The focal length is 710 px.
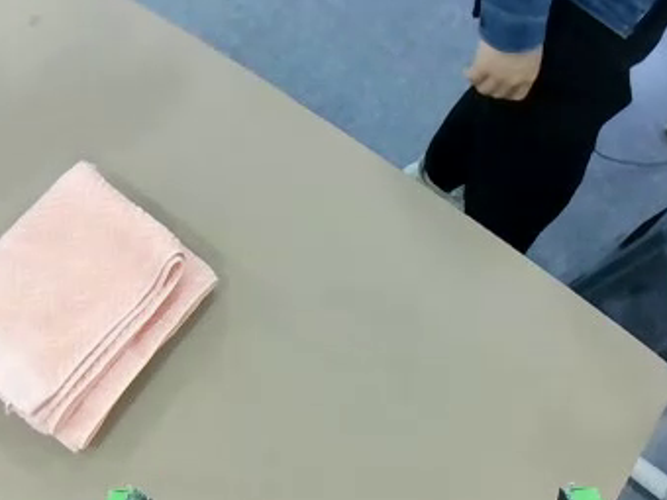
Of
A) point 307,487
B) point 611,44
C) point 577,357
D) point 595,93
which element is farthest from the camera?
point 595,93

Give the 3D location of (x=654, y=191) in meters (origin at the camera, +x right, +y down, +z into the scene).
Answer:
(0.946, -0.190, 1.956)

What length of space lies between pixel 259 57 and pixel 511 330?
1.40m

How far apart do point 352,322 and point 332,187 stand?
0.16m

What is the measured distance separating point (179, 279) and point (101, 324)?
0.09 m

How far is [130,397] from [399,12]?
1.67 m

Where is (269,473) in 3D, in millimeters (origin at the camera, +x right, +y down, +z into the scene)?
(-65, 226, 694)

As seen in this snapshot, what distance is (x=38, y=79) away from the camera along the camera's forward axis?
33.45 inches

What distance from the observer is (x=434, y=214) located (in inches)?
32.30

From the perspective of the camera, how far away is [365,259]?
0.79 meters

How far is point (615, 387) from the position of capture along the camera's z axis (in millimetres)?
762

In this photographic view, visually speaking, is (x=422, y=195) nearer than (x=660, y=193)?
Yes

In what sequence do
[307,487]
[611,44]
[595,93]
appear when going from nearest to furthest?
[307,487], [611,44], [595,93]

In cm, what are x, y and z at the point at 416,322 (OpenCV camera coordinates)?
(9.1, 7.9, 76.9)

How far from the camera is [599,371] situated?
2.517 ft

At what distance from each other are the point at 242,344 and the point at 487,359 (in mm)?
267

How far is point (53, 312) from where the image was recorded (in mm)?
678

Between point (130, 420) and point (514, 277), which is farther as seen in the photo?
point (514, 277)

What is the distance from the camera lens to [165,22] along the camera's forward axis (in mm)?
897

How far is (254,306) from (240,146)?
20.0cm

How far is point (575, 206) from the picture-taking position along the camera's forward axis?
6.228 ft

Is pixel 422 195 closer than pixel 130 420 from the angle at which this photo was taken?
No

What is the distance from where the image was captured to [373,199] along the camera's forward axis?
821mm
